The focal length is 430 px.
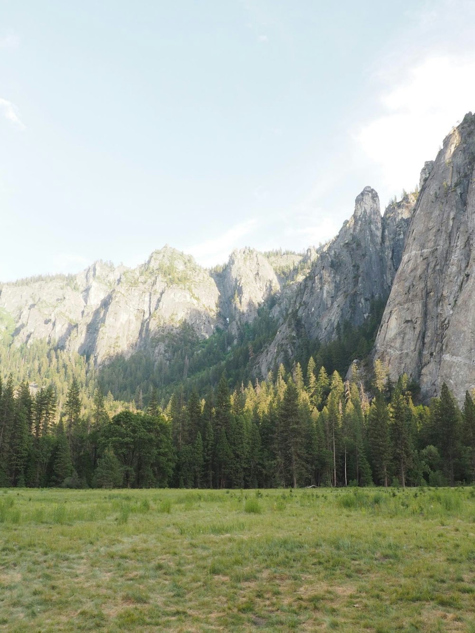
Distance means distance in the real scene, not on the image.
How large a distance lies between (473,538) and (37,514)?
20122mm

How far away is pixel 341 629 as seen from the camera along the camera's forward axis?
9258 millimetres

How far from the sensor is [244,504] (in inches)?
1107

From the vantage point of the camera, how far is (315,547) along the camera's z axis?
15.8 metres

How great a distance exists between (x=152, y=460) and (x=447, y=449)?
160 feet

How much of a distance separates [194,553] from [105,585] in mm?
3873

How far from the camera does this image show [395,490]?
40.6 m

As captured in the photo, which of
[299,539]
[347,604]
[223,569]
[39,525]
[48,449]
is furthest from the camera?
[48,449]

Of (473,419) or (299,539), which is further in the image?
(473,419)

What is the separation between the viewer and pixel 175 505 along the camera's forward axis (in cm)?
2838

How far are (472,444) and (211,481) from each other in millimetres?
44488

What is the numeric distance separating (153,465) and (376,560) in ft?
199

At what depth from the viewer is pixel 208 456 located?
76.4 m

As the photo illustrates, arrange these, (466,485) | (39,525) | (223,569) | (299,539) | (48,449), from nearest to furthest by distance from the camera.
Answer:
1. (223,569)
2. (299,539)
3. (39,525)
4. (466,485)
5. (48,449)

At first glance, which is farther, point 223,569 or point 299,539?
point 299,539

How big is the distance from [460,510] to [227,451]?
55657mm

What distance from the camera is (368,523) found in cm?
1975

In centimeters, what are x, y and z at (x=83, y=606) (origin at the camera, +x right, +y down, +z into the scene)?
(-389, 733, 1084)

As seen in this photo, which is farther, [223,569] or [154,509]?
[154,509]

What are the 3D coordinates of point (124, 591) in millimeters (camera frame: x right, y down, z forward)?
(-3112, 7600, 11812)

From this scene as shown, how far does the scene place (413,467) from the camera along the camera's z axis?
225ft

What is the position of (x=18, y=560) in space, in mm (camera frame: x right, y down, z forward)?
(-7319, 8152, 14297)

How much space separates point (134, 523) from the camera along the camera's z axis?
21.1 metres
